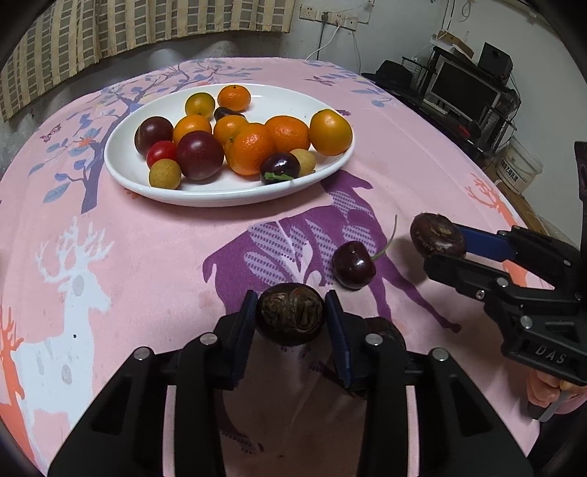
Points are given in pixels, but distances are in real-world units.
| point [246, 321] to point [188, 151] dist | 126 millimeters |
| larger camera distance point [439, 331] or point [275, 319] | Point [439, 331] |
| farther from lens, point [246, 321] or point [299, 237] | Point [299, 237] |
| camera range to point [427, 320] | 133 millimeters |
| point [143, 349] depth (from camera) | 65 millimeters |
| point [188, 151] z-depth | 144 millimeters |
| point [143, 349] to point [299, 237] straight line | 118 millimeters |
